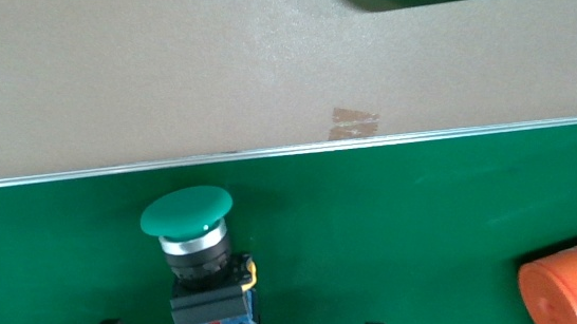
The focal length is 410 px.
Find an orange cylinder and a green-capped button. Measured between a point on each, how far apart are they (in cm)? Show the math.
Orange cylinder: at (563, 285), depth ≈ 17.6 cm
Green-capped button: at (185, 213), depth ≈ 17.3 cm
Gap across the image ≈ 16.6 cm
Depth gap = 17.6 − 17.3 = 0.3 cm
Distance = √(gap across the image² + depth gap²) = √(16.6² + 0.3²) = 16.6 cm
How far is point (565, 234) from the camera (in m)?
0.203
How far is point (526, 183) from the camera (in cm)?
19.7
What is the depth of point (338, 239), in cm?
19.9
